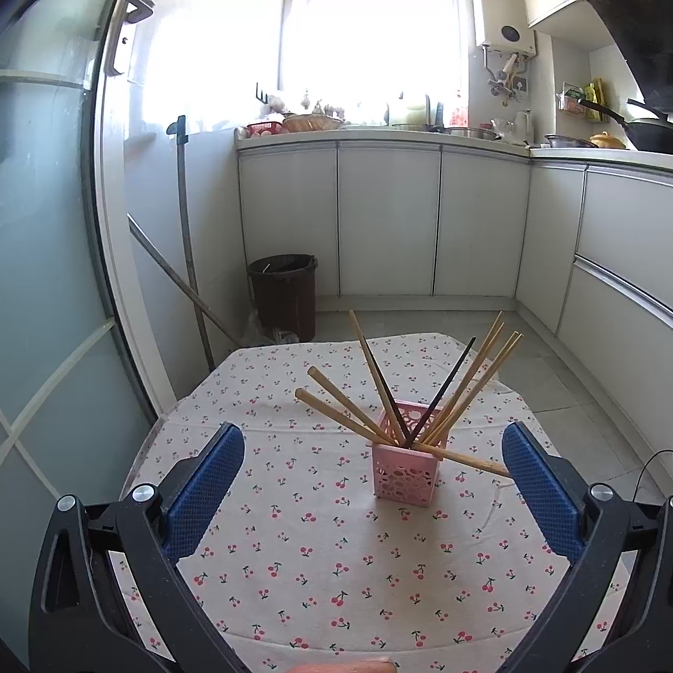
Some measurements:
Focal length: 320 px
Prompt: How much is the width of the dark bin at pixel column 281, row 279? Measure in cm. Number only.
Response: 21.5

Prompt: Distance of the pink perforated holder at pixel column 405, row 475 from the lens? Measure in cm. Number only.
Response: 31.6

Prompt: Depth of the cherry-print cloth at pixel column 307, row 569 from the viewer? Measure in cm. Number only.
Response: 26.5

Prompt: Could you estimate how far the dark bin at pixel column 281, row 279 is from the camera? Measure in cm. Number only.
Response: 101.4

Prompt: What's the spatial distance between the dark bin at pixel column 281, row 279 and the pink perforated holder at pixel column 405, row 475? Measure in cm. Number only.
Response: 84.7

